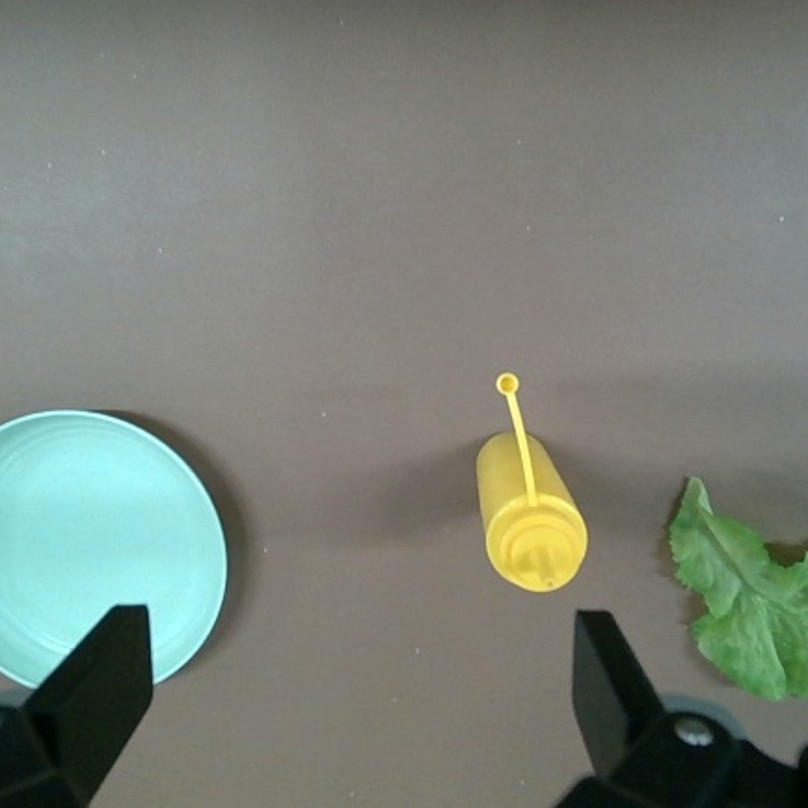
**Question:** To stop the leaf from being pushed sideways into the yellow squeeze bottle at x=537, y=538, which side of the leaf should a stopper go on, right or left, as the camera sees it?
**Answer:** Left.

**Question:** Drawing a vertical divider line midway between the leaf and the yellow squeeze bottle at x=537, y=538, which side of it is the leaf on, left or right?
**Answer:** Right.

